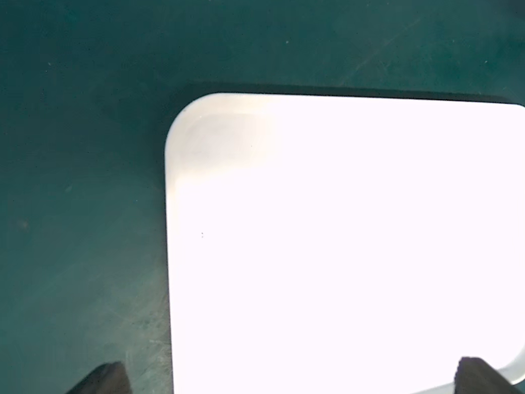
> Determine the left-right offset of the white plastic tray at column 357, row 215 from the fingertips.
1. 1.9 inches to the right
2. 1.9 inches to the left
1
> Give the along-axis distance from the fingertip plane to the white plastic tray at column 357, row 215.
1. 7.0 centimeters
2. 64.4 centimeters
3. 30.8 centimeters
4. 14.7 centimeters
4
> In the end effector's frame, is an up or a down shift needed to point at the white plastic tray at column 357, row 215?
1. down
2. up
1
